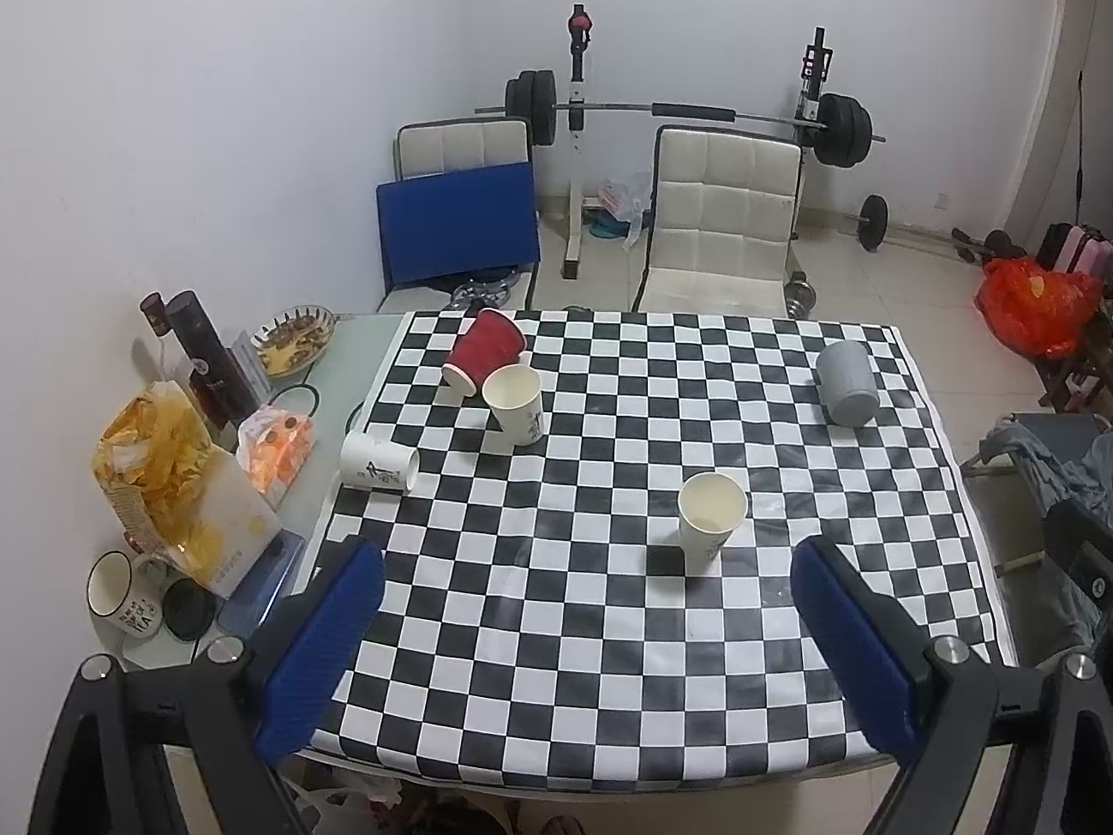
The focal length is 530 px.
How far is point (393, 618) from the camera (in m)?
0.522
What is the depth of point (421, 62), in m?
1.460
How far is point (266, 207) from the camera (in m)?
0.823
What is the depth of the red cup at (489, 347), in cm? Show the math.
Real size ≈ 12.6 cm
Endpoints: (455, 389), (511, 321)
Apparent size = sqrt((511 - 455)^2 + (389 - 321)^2) = 88 px
Distance from the camera = focal length * real size / apparent size = 530 * 12.6 / 88 = 75.9 cm
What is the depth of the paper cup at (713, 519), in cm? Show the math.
Real size ≈ 7.0 cm
Endpoints: (679, 494), (732, 533)
Apparent size = sqrt((732 - 679)^2 + (533 - 494)^2) = 66 px
Distance from the camera = focal length * real size / apparent size = 530 * 7.0 / 66 = 56.2 cm
